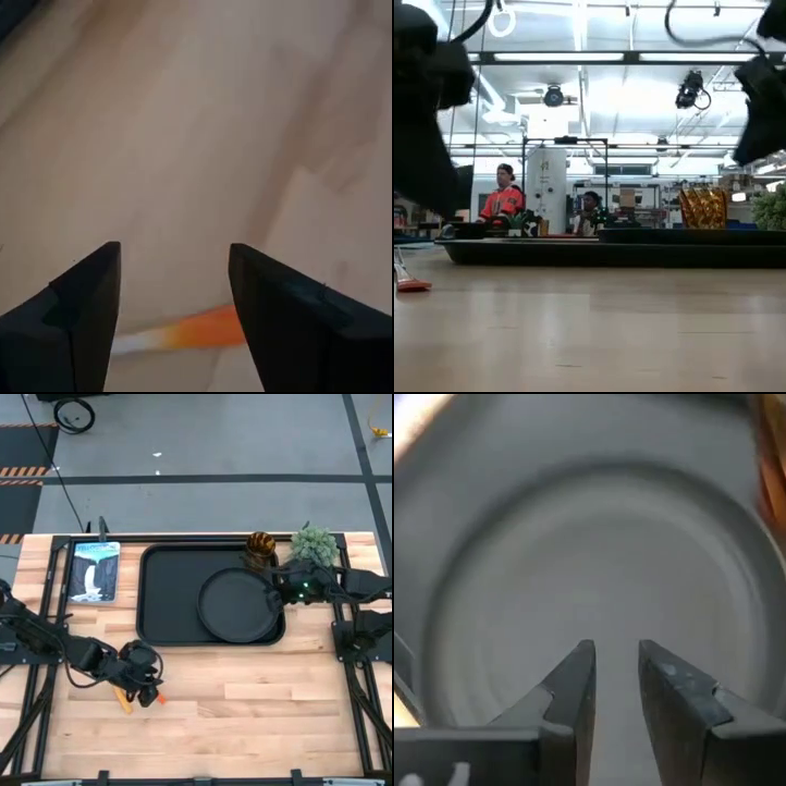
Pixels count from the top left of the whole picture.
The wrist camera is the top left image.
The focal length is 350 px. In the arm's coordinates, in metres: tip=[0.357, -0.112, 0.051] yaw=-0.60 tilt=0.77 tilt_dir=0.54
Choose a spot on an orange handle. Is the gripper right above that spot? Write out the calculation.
Orange handle: at (201, 326)
Where the gripper would land: (127, 279)
Gap right in the image ≈ 0.037 m
Gap up in the image ≈ -0.020 m
Image right, in the arm's axes = (cos(yaw), sin(yaw)) = (cos(-0.60), sin(-0.60)) = (0.825, -0.565)
Image up, in the arm's axes = (-sin(yaw), cos(yaw)) = (0.565, 0.825)
Move = gap right × image right + gap up × image up = 0.037 × (0.825, -0.565) + (-0.020) × (0.565, 0.825) = (0.019, -0.037) m
New position = tip + move = (0.357, -0.112) + (0.019, -0.037) = (0.376, -0.149) m
Length of the move = √(0.019² + (-0.037)²) = 0.042 m
Lined up (within 0.02 m)? 0.042 ≥ 0.02, so no
